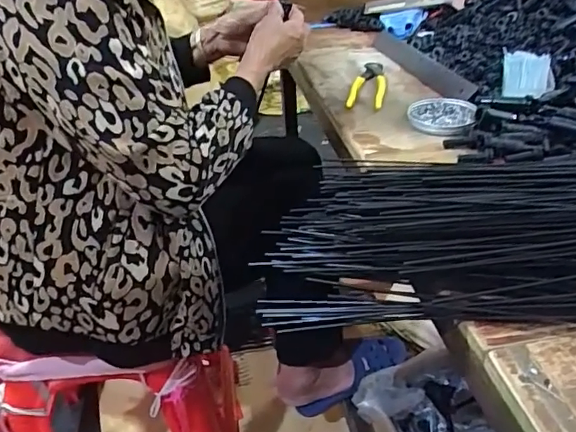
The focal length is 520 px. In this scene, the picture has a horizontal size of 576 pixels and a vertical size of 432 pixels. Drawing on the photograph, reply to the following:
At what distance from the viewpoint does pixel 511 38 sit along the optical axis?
814mm

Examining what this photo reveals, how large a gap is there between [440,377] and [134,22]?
80.6 centimetres

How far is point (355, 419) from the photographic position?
95.6 centimetres

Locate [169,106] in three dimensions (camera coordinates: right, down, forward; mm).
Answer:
(-134, -123, 584)

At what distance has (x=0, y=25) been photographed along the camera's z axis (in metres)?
0.501

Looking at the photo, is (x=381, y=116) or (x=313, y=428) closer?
(x=381, y=116)

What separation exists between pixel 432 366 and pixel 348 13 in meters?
0.719

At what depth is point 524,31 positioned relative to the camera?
0.811 meters

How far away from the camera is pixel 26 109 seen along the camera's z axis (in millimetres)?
553

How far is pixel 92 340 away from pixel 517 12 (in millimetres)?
837

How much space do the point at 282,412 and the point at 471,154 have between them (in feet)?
2.503

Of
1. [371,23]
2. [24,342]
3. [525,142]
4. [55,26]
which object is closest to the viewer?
[55,26]

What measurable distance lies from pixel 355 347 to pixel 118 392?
573 millimetres

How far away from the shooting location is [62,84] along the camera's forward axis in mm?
516

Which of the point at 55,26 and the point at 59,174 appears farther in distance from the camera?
the point at 59,174

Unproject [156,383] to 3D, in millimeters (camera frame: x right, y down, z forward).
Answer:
(-209, 267, 824)

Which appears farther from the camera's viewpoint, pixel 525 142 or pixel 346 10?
pixel 346 10

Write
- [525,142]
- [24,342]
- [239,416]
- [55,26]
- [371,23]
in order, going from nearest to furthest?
1. [55,26]
2. [525,142]
3. [24,342]
4. [371,23]
5. [239,416]

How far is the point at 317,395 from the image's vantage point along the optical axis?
96.9cm

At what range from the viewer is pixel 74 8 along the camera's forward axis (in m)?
0.505

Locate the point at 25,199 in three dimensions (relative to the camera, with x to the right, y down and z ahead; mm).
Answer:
(-307, -19, 604)

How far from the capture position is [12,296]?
2.149 ft

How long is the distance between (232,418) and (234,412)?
0.038ft
